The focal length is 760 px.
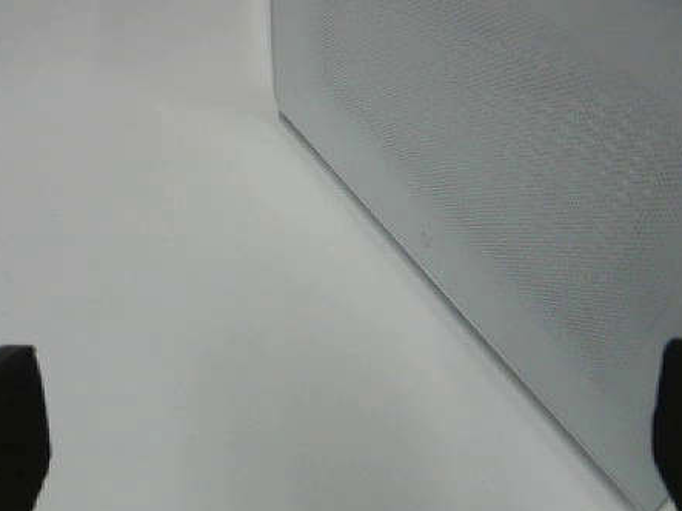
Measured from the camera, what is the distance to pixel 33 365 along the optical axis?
117 mm

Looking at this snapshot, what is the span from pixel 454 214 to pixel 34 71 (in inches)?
14.40

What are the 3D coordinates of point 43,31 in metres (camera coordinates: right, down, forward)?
(-0.239, -0.181, 0.610)

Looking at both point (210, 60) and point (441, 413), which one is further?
point (210, 60)

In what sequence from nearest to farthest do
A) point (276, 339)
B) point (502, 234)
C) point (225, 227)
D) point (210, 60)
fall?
1. point (502, 234)
2. point (276, 339)
3. point (225, 227)
4. point (210, 60)

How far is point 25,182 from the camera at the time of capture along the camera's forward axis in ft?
1.660

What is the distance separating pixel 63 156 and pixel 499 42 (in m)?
0.334

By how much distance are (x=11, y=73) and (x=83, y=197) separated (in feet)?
0.502

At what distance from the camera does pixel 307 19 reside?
0.443m

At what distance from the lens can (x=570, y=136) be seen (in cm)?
29.4

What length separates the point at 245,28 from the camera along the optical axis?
61.7 centimetres

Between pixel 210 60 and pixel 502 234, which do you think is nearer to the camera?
pixel 502 234

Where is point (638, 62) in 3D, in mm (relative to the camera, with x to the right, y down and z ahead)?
(100, -65, 251)

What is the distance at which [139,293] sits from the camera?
0.451 m

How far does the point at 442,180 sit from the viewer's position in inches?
15.34

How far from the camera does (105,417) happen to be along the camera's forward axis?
0.402 meters

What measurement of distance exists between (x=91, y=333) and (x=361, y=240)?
0.166 m

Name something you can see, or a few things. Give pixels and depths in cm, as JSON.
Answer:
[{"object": "microwave door", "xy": [544, 173], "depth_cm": 31.7}]
